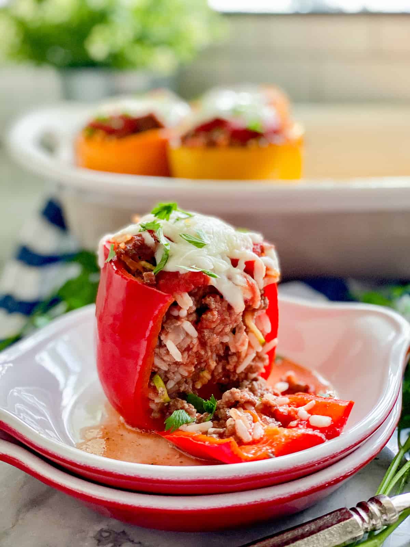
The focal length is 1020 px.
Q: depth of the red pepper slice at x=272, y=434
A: about 42.3 cm
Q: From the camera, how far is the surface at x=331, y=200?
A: about 65.2 cm
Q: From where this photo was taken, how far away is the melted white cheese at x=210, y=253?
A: about 45.5 cm
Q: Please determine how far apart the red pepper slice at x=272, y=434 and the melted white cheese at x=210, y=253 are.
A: about 8.6 cm
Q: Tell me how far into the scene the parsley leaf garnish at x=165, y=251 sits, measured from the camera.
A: about 44.9 cm
